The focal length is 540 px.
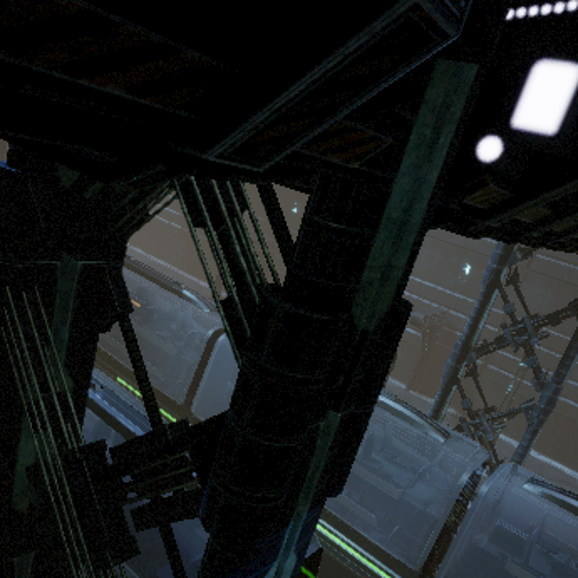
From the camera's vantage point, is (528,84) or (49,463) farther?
(49,463)

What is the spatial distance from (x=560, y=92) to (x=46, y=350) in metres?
3.73

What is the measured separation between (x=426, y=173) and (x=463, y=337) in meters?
13.8

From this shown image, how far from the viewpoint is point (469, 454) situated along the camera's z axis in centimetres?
2434

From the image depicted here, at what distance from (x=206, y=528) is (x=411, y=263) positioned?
1779mm

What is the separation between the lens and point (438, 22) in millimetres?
1261

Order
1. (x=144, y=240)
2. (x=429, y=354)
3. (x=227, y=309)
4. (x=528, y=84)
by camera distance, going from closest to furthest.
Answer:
(x=227, y=309)
(x=528, y=84)
(x=429, y=354)
(x=144, y=240)

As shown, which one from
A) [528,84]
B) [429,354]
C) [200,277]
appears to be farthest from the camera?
[200,277]

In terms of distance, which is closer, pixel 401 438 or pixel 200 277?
pixel 401 438

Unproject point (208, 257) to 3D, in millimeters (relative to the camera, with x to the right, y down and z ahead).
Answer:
(-5977, -2161, 39742)

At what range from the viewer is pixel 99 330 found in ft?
15.3

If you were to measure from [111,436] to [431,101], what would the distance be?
37.0ft

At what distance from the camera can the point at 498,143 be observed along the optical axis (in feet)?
10.0

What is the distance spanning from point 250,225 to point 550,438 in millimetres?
22189

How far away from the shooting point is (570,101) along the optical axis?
286 centimetres

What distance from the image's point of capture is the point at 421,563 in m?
12.1

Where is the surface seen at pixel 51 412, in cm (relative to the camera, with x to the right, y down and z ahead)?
(-172, 91, 373)

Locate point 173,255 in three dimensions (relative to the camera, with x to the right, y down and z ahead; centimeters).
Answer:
(-906, -242, 4190)

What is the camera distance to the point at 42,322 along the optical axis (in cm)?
400

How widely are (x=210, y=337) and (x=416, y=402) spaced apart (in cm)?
1618

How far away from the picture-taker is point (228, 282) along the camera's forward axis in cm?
263

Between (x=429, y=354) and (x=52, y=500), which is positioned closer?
(x=52, y=500)

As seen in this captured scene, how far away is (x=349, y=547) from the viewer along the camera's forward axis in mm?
13232
